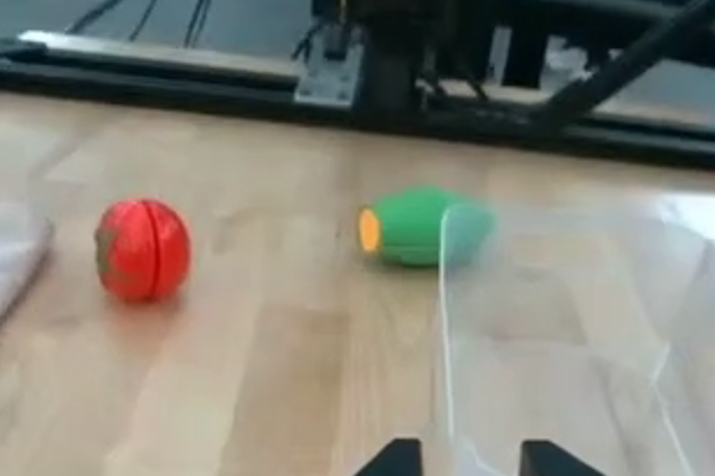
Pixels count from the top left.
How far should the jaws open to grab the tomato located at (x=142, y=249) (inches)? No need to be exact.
Close to 2 inches.

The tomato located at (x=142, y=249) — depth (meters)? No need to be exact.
Roughly 0.39 meters from the viewpoint.

